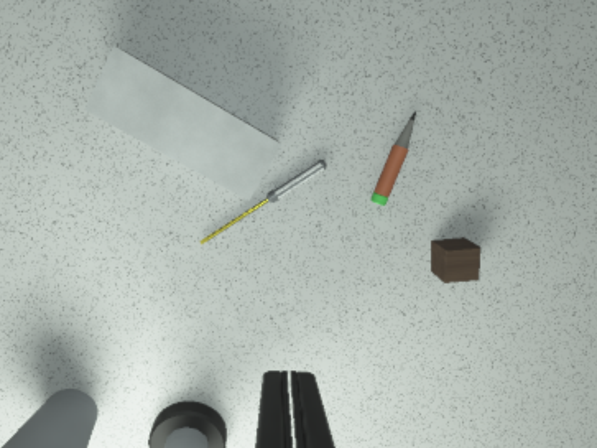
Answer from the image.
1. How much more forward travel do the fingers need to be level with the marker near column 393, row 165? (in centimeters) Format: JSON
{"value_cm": 26.3}
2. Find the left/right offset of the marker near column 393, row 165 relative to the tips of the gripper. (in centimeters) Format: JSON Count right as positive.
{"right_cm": 11.4}
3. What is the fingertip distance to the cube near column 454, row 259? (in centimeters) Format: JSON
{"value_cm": 30.6}
